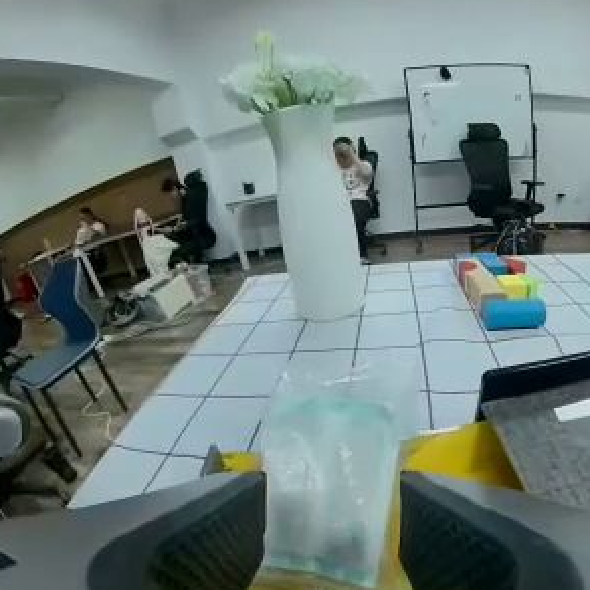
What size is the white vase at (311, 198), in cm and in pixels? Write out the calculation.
True size ≈ 23.0 cm
Edges: (294, 108), (335, 319)
Size in the image = √((335 - 294)² + (319 - 108)²) = 215 px
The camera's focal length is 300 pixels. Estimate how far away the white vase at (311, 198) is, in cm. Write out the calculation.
Distance = focal length · true size / size in the image = 300 · 23.0 / 215 = 32.1 cm
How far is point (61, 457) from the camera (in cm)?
101.0
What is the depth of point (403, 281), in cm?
44.0
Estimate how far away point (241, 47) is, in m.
2.451
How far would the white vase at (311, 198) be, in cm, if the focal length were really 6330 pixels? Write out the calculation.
Distance = focal length · true size / size in the image = 6330 · 23.0 / 215 = 677.2 cm
